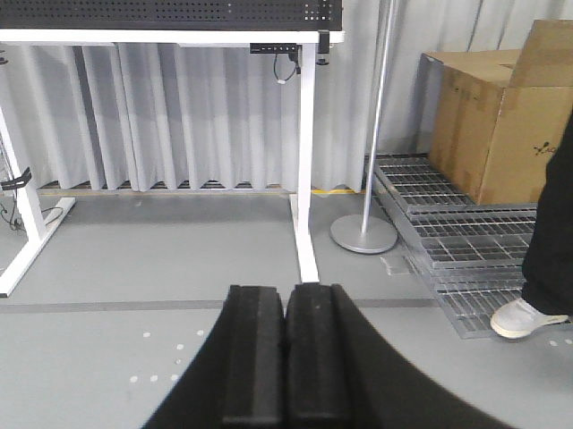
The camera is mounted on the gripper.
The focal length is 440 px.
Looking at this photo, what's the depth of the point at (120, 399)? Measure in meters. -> About 1.15 m.
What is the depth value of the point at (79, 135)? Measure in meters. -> About 2.08 m.
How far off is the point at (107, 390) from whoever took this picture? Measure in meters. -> About 1.18 m.
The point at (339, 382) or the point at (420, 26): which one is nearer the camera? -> The point at (339, 382).
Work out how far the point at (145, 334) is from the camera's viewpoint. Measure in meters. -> About 1.35 m.
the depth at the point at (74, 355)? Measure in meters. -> About 1.28 m.
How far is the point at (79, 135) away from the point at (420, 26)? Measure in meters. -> About 1.65 m.
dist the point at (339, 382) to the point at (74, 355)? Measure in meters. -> About 1.40 m.
